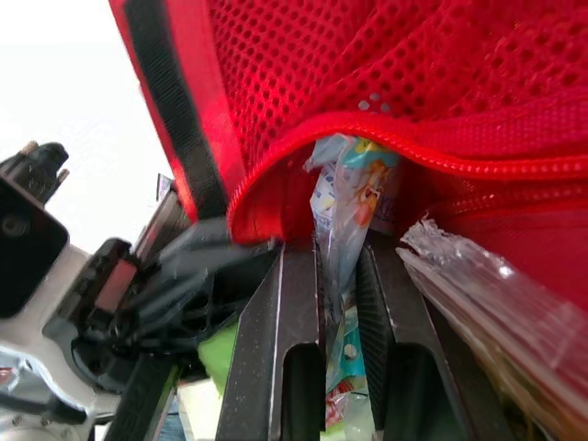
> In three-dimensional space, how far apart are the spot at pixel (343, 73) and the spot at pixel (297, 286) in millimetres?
53
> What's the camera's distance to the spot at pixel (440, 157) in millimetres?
69
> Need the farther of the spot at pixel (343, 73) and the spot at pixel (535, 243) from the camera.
spot at pixel (343, 73)
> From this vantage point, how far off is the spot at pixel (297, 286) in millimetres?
68
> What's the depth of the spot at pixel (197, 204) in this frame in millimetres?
134
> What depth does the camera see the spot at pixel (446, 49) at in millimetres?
75
